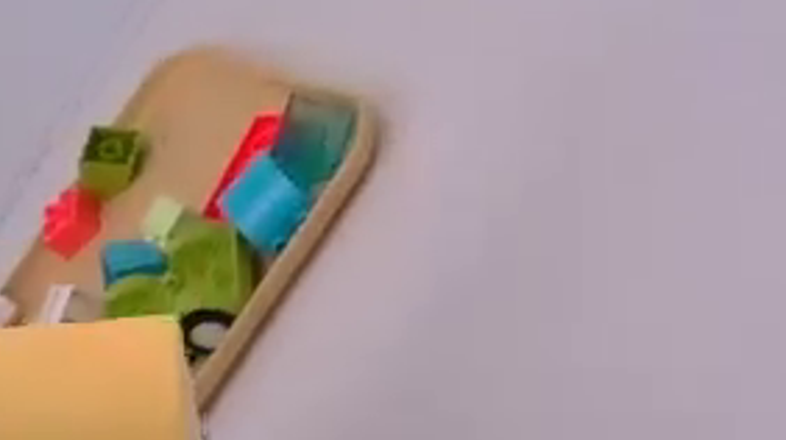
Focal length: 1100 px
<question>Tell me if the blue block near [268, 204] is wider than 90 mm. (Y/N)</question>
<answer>N.</answer>
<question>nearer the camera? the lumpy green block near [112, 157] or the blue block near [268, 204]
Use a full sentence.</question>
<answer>Of the lumpy green block near [112, 157] and the blue block near [268, 204], the camera is closer to the blue block.</answer>
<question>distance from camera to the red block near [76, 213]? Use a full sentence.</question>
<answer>The camera sees the red block near [76, 213] at a depth of 659 mm.</answer>
